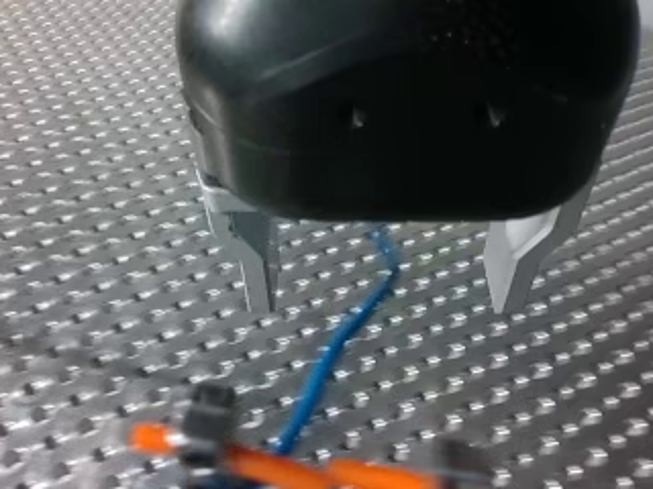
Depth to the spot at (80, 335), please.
28.1 cm
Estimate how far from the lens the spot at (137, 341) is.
28.1 cm
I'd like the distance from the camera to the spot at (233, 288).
31.4 cm
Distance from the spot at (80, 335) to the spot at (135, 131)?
17.1 cm
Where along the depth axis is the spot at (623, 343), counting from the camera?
30.4 cm
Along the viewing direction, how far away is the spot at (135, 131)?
40.8 cm
